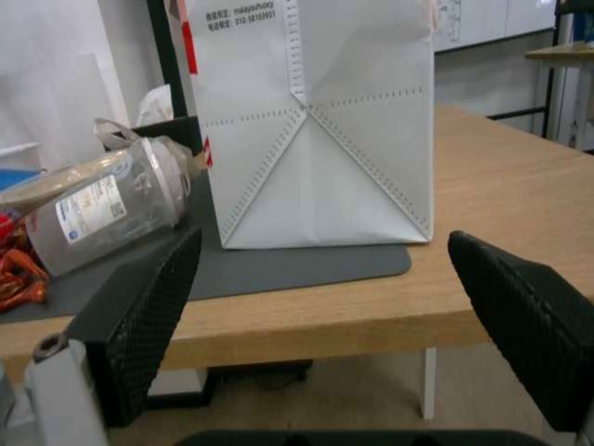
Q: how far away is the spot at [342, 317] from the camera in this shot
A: 18.6cm.
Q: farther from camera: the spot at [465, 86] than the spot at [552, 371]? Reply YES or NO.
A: YES.
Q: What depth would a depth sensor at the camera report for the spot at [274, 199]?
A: 26.8cm.
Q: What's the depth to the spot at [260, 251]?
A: 28.1cm.
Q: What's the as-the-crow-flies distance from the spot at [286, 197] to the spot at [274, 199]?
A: 1.2cm.
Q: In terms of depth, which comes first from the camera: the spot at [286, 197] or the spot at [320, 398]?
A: The spot at [286, 197].
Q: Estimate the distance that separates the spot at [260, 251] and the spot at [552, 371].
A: 23.0cm.
